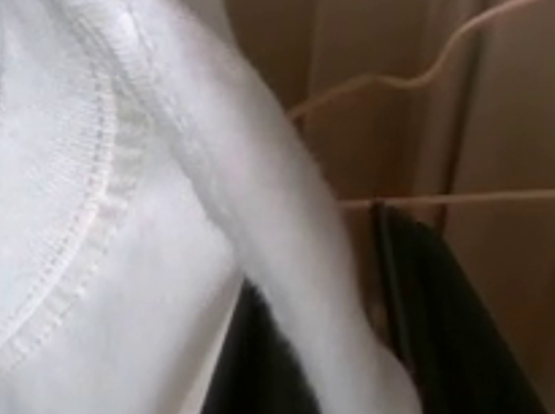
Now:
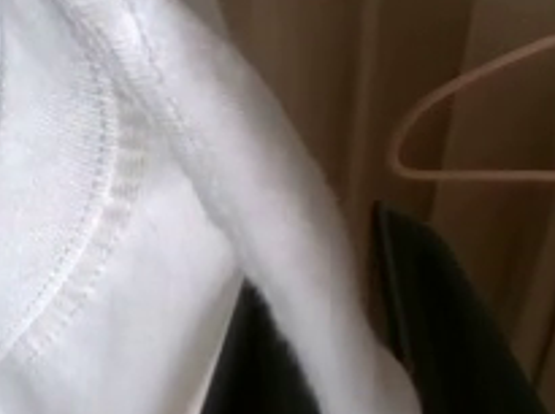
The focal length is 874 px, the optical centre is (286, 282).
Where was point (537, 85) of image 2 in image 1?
[378, 110]
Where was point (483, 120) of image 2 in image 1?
[330, 145]
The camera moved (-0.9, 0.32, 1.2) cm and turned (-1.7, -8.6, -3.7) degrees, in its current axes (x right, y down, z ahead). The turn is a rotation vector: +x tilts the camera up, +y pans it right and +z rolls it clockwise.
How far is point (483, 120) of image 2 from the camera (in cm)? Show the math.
Same point in image 1: (330, 145)
Lens distortion: small
Corrected for the turn = (330, 145) rotated by (1.7, 8.6, 3.7) degrees = (474, 123)
Parallax in x = 474 - 483 = -9 px, too small to triangulate
Estimated depth: about 110.9 cm
